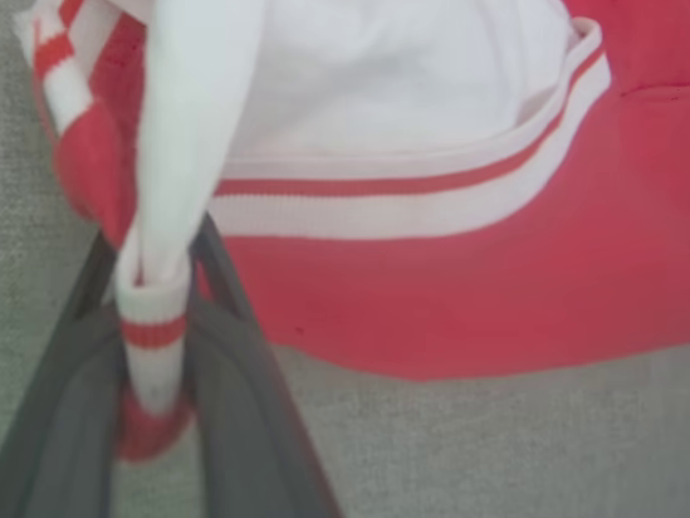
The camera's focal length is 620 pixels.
(1) Compared with the point at (439, 369), is the point at (627, 416) farther from the camera? Return a boolean.
Solution: true
(2) is the point at (25, 96) more distant from the lens than the point at (290, 332)
Return a boolean.
Solution: false
(3) Work out how far the point at (238, 389) is from the point at (608, 201).
Solution: 149 mm
